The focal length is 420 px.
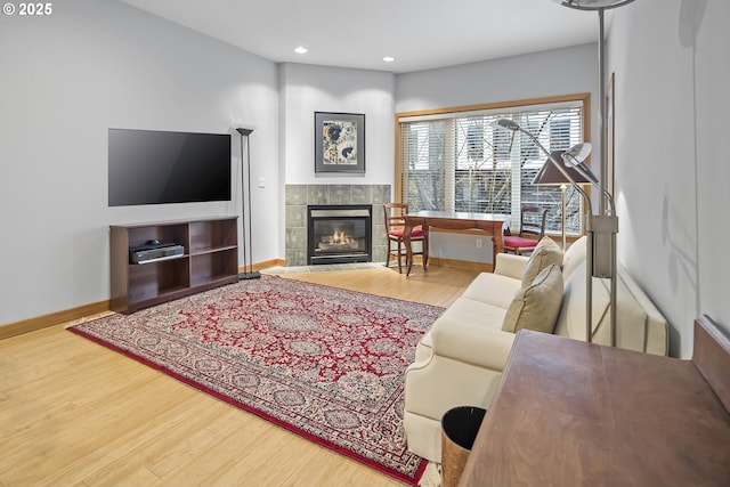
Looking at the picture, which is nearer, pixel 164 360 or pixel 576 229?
pixel 164 360

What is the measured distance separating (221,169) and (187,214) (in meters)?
0.67

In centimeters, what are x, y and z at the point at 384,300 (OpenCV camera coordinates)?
(20, 56, 409)

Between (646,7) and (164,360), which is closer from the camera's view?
(646,7)

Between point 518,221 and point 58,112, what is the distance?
505 cm

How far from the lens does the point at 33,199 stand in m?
3.23

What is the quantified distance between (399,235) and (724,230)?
4.42 m

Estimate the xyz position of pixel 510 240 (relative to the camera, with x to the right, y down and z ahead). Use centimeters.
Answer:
(167, -4, 480)

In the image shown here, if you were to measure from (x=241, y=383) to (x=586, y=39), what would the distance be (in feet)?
16.5

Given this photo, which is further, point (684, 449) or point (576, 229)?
point (576, 229)

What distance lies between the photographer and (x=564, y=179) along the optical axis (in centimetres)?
330

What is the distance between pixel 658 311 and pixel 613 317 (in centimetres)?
34

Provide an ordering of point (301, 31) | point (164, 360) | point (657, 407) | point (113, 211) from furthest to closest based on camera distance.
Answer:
point (301, 31) → point (113, 211) → point (164, 360) → point (657, 407)

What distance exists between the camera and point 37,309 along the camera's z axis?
3293 millimetres

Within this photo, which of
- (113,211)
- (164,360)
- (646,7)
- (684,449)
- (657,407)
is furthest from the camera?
(113,211)

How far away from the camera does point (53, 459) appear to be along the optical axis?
1.74m

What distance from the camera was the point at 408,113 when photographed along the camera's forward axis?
6.06 m

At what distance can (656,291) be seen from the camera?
168 centimetres

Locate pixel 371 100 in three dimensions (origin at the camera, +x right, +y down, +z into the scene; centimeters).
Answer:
(9, -204, 596)

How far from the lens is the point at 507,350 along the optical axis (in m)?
1.53

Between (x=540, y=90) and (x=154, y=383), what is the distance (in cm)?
509

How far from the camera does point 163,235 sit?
417 centimetres

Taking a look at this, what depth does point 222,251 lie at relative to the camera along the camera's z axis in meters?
4.80
